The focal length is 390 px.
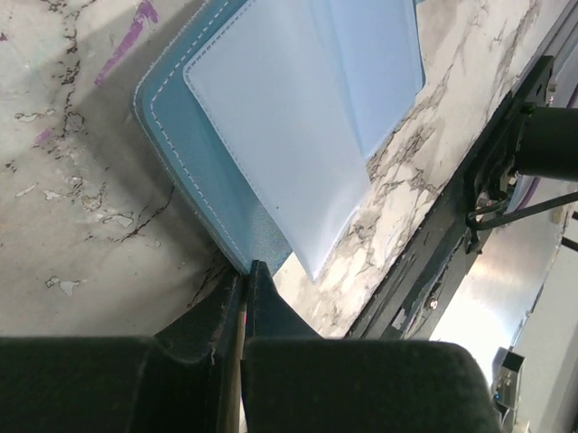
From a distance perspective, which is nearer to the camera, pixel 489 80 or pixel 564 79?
pixel 489 80

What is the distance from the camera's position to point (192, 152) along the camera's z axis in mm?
104

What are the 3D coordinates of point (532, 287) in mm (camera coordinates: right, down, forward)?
(431, 126, 713)

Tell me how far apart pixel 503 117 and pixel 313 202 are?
274 mm

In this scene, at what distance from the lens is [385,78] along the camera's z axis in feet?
0.59

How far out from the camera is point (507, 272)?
52.1 centimetres

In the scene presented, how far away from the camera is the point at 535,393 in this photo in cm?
197.0

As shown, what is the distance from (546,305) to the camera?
87.23 inches

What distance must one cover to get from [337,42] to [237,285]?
96mm

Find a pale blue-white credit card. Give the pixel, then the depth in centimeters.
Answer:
(285, 117), 13.1 centimeters

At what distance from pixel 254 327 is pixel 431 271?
0.26 meters

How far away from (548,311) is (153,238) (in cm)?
258.2

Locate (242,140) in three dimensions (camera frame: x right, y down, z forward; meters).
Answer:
(-0.014, -0.023, 0.118)

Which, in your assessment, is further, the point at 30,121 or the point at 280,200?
the point at 280,200

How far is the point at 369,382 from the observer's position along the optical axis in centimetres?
3.2

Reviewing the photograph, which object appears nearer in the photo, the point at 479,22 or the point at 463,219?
the point at 479,22

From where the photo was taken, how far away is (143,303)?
0.12 meters

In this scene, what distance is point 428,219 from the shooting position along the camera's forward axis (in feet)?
0.94
